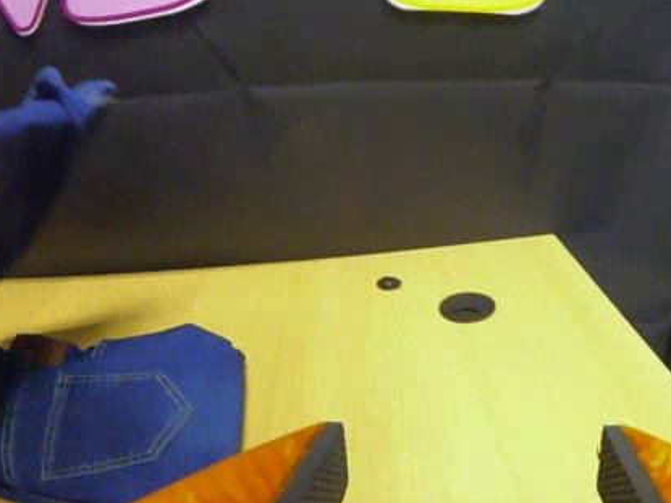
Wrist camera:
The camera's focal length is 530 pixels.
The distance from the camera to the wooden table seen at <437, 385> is 39 centimeters.
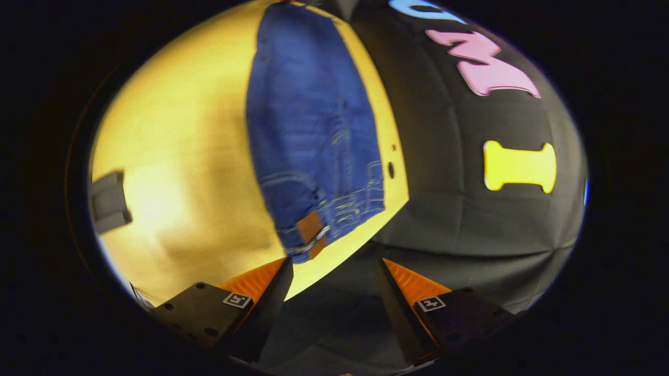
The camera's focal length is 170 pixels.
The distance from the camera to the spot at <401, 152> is 56 centimeters.
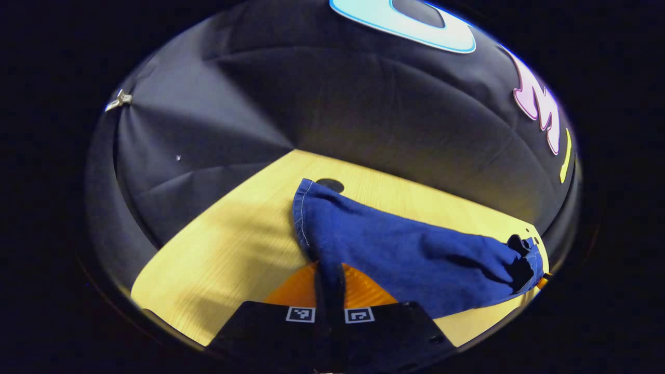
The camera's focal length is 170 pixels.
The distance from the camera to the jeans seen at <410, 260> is 17 centimeters.
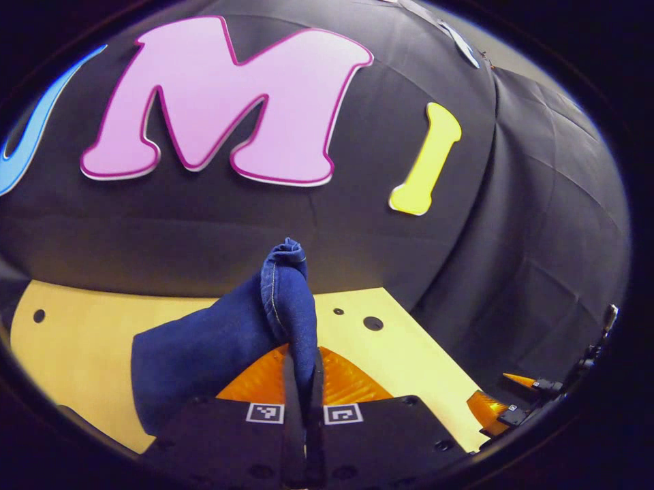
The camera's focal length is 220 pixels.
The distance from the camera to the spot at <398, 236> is 50 centimeters.
